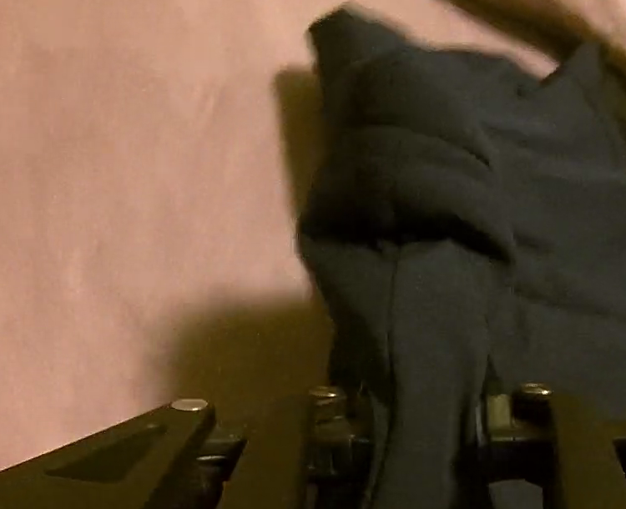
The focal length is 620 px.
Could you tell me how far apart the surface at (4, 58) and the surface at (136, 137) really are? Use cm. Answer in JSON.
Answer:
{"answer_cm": 8.3}
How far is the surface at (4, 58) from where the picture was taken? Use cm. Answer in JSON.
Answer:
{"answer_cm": 27.4}
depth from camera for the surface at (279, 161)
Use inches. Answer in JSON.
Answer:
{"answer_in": 12.1}
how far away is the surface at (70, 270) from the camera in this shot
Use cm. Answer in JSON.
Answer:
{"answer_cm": 23.3}
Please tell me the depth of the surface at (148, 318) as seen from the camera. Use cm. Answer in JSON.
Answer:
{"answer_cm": 23.5}
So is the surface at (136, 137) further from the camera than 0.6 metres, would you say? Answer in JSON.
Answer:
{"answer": false}
